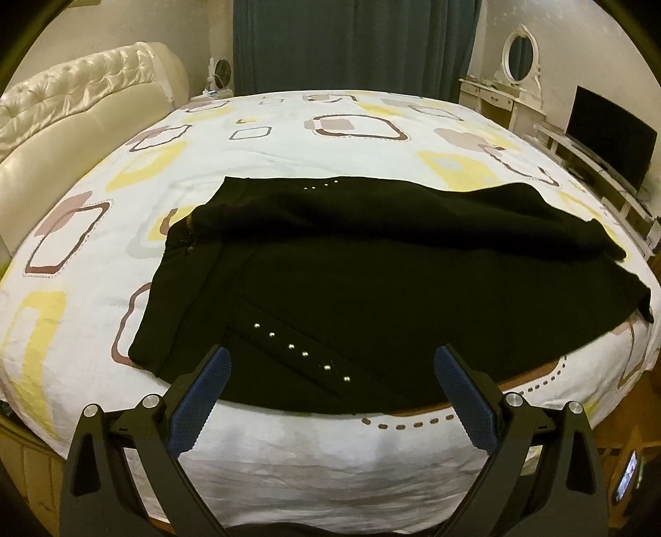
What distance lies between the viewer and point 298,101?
0.903 metres

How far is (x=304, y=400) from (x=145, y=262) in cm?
25.1

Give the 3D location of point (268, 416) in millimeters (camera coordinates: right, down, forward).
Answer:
(-45, 97, 151)

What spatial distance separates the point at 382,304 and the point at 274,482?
0.533 ft

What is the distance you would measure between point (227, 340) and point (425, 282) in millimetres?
180

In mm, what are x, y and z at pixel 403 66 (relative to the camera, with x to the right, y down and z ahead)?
(807, -2423, 2109)

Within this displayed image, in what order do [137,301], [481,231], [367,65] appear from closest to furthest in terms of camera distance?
[137,301]
[481,231]
[367,65]

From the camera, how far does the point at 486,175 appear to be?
17.41 inches

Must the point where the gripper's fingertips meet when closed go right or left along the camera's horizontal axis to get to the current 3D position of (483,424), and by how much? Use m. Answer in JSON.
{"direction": "right", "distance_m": 0.049}

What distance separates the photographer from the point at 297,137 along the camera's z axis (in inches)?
20.62

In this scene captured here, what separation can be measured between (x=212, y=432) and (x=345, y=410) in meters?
0.096

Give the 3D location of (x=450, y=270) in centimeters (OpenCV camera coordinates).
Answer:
(11.7, -0.4, 23.7)

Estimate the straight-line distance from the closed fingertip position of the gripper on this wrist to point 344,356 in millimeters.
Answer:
52

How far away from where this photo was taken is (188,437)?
0.061m

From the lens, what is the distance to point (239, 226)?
0.835 feet

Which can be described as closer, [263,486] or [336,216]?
[263,486]

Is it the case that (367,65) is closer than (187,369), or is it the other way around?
(187,369)

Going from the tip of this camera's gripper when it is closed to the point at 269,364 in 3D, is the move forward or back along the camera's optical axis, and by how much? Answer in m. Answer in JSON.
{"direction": "forward", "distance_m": 0.040}

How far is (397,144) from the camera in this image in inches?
20.32

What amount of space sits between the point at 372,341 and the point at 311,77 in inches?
120.13

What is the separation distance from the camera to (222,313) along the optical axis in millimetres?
196

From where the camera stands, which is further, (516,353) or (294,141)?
(294,141)

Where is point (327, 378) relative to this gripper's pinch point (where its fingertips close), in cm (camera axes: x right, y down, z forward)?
(-0.4, 3.6, 3.5)

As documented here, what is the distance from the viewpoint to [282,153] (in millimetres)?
456

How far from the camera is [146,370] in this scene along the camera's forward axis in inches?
6.35

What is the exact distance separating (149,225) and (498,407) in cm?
42.2

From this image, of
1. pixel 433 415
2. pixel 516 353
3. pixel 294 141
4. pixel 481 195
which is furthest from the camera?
pixel 294 141
